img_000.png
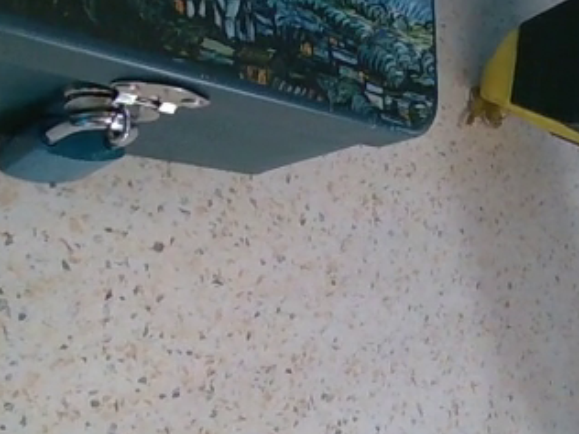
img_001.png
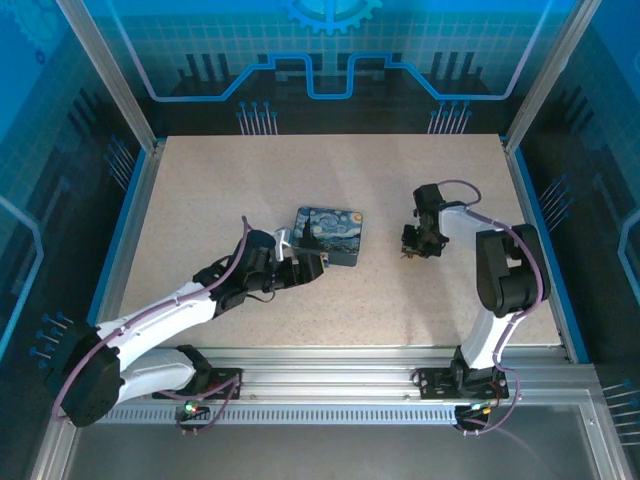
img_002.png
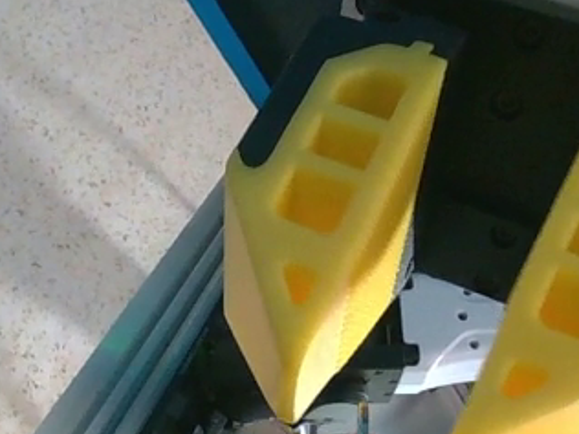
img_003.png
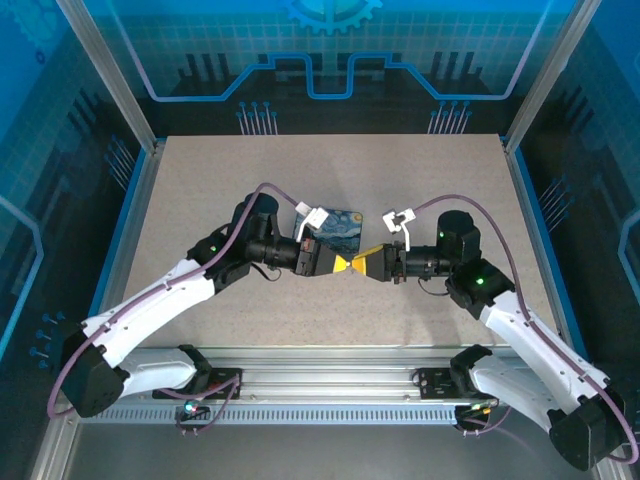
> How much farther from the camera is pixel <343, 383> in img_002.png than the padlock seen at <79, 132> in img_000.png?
21.1 cm
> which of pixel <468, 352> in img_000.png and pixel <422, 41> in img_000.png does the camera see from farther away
pixel <468, 352> in img_000.png
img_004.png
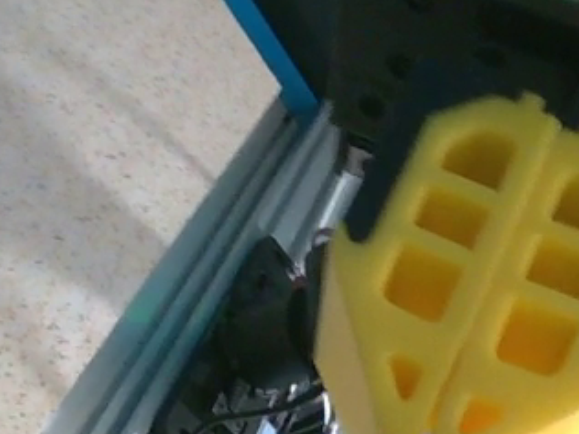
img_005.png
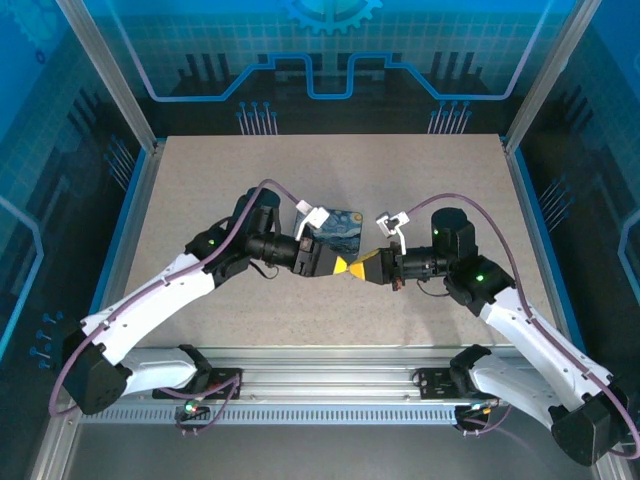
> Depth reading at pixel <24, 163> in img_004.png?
42.3 cm
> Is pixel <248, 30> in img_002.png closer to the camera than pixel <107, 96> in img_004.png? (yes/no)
no
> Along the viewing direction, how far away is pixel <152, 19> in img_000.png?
15.0 cm
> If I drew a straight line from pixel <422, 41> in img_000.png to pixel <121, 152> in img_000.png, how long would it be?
9.0 cm
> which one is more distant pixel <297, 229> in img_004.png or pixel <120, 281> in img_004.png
pixel <297, 229> in img_004.png
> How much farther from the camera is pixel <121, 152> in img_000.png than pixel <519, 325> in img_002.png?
10.0 cm
